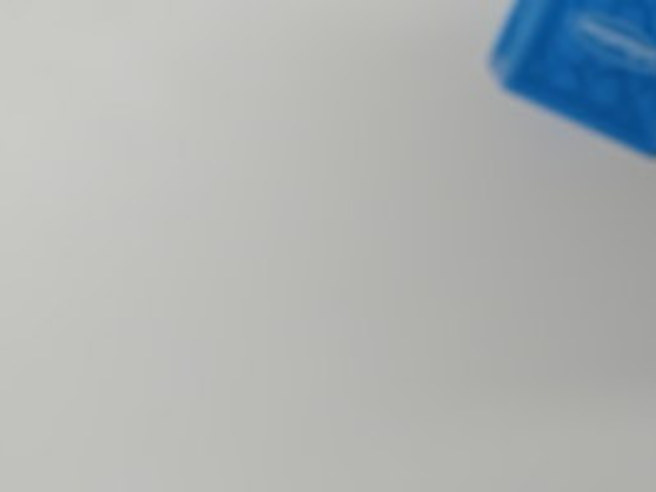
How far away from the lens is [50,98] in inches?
16.77

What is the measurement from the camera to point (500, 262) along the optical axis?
43.2 centimetres

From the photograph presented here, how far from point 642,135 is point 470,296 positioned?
0.312 ft

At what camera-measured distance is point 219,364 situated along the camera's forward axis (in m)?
0.448

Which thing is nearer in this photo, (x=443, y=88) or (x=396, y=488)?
(x=443, y=88)

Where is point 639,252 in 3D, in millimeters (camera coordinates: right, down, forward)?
(108, 2, 428)

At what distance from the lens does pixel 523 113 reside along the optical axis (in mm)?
418

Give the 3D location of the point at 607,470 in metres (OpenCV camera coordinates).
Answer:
(0.101, 0.081, 0.451)

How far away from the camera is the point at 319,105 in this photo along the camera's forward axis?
421mm

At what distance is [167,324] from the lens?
0.445 meters

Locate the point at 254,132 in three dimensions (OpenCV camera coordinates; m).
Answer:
(-0.024, -0.038, 0.425)

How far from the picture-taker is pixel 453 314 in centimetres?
43.8

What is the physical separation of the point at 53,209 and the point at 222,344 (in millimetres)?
73

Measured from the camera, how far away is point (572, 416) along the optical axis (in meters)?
0.446

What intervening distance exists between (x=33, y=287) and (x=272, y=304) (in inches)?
3.19

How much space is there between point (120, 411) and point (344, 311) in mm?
87

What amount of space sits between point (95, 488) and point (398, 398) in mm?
113

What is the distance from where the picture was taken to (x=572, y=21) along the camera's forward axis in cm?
36.1

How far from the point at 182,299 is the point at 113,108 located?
0.070 m
